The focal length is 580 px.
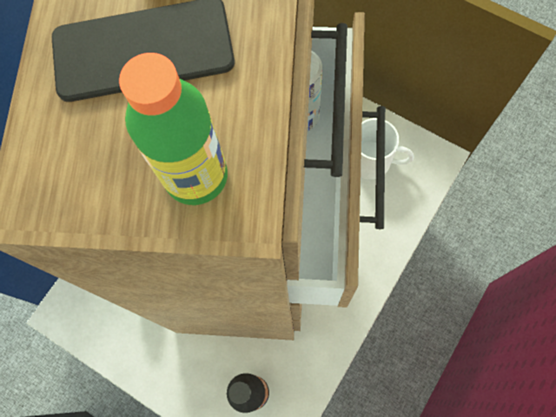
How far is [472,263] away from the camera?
5.965 ft

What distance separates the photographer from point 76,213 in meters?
0.43

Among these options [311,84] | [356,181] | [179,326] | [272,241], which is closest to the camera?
[272,241]

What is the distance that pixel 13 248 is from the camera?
1.450ft

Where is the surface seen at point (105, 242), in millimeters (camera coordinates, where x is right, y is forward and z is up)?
(-126, 424, -25)

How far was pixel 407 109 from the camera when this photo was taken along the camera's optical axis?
1292 millimetres

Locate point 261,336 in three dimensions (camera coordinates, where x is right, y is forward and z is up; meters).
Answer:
(-0.029, 1.034, -0.228)

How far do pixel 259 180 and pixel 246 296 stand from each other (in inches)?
7.76

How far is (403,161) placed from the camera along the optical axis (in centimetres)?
112.6

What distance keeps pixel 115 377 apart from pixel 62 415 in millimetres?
596

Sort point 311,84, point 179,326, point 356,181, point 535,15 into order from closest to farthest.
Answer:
1. point 356,181
2. point 311,84
3. point 179,326
4. point 535,15

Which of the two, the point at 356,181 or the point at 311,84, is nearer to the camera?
the point at 356,181

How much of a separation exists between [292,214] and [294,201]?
0.01m

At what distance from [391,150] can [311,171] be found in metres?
0.39

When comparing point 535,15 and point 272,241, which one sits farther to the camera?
point 535,15

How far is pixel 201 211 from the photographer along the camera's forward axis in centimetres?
42.8

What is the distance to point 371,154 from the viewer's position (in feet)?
3.83

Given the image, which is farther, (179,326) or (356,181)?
(179,326)

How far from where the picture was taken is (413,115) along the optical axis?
130.0 cm

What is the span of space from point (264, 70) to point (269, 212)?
118 millimetres

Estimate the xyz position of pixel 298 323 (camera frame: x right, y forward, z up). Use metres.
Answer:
(0.033, 0.943, -0.187)

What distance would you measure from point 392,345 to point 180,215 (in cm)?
144.8

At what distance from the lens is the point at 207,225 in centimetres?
42.5
